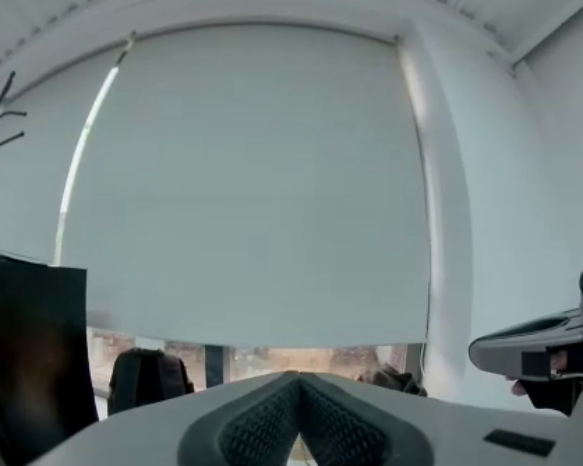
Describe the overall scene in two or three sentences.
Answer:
The view looks across a pale tabletop, with dark textured gripper fingers at the bottom edge, towards a tall window in a white-walled room. Pale material covers most of the window, leaving a strip of the outdoors visible near the bottom. A black panel stands at the left, and part of a grey and black device with a hand by it shows at the right.
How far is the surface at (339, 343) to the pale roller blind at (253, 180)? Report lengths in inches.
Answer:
28.1
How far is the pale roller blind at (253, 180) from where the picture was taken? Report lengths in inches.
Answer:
32.5
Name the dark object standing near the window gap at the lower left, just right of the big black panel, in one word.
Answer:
Backpack
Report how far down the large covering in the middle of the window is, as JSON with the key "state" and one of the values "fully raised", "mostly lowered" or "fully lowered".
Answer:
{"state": "mostly lowered"}
